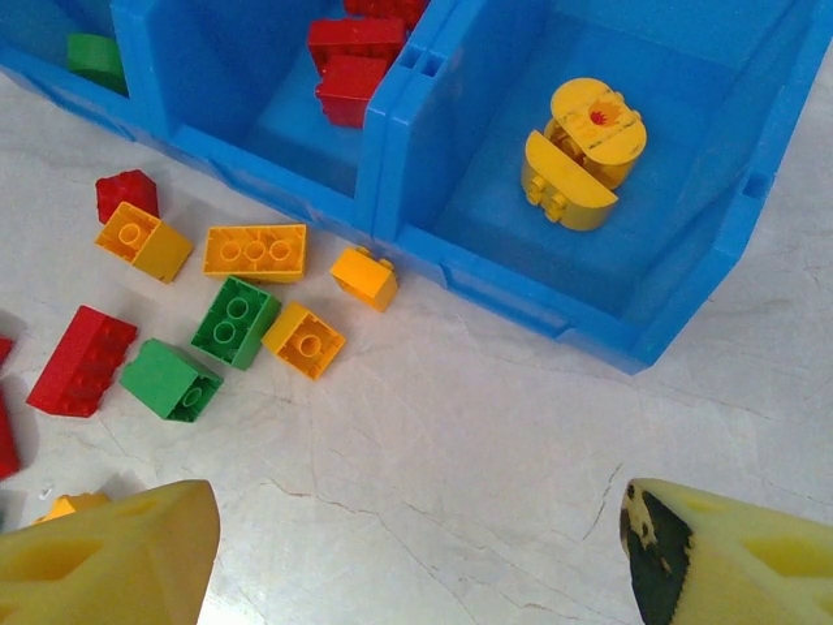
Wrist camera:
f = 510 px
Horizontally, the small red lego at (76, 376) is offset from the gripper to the left.
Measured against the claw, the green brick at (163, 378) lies left.
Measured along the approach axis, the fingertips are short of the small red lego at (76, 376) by 7 inches.
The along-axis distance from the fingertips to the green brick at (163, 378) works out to 7 inches.
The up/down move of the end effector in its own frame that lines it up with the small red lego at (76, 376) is 4 inches down.
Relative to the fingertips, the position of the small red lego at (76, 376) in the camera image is higher.
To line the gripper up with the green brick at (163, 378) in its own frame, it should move 6 inches left and 3 inches down.
